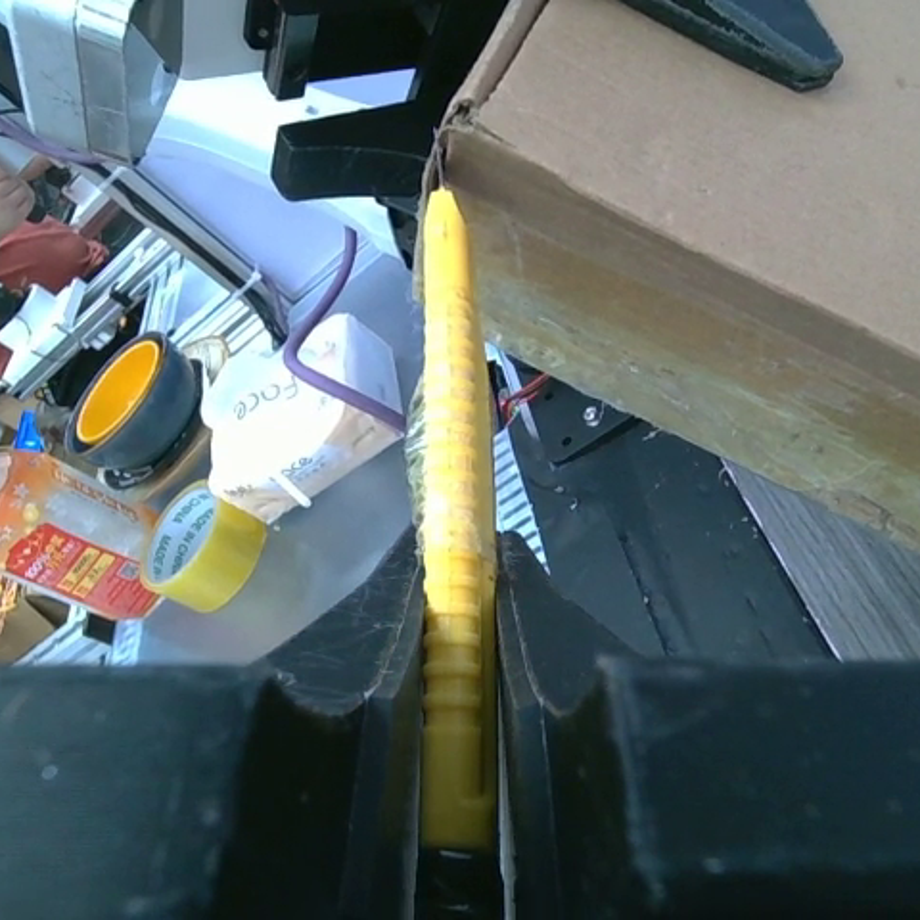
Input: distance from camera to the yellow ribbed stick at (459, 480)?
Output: 11.0 cm
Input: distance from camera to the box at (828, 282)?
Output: 14.7 cm
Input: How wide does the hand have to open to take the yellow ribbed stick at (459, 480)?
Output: 1.1 cm
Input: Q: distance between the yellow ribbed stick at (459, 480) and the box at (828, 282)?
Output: 8.9 cm
